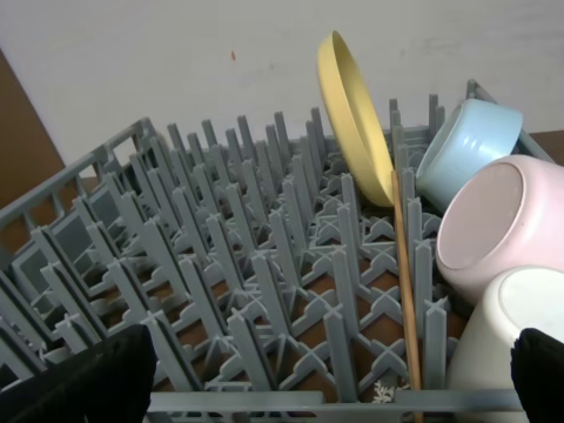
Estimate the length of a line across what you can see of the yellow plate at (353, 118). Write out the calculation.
Physical size: about 15.7 cm
Opposite edges: (324, 40), (386, 206)
Apparent size = sqrt((386 - 324)^2 + (206 - 40)^2) = 177 px
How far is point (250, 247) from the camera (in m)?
0.385
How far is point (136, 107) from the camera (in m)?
0.598
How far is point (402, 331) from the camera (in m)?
0.290
